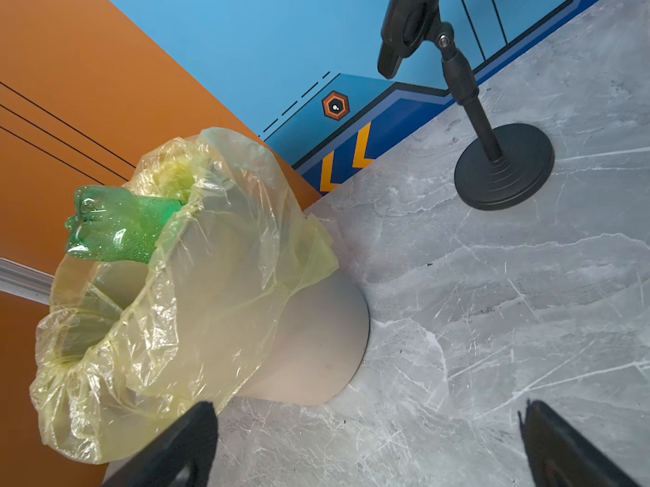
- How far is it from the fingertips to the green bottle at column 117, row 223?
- 305 mm
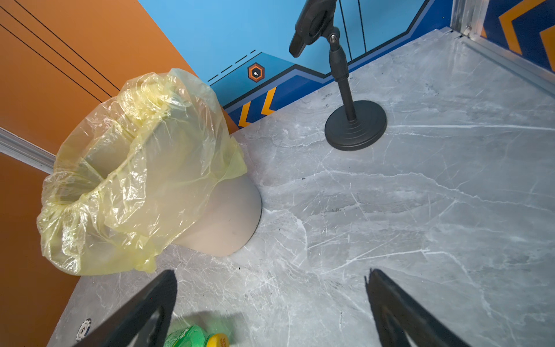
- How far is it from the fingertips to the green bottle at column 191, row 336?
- 282 mm
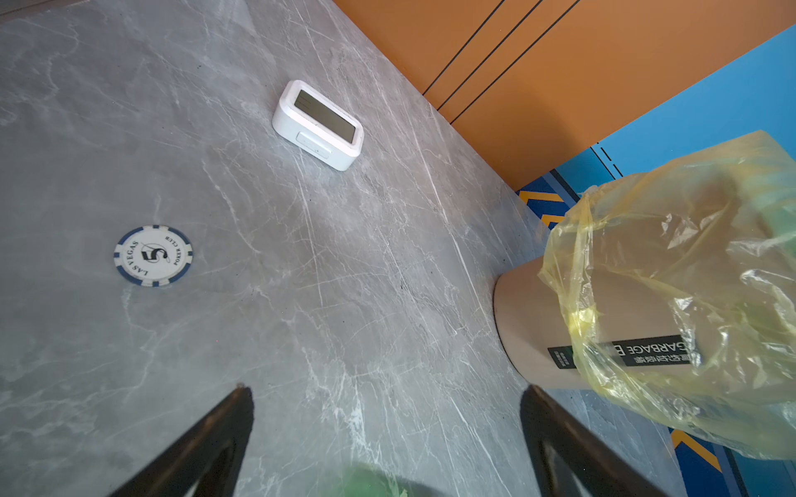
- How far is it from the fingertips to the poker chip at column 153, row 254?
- 184 mm
